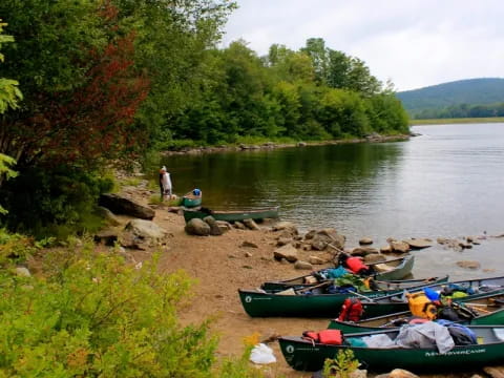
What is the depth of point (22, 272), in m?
9.750
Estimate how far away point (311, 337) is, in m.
9.492
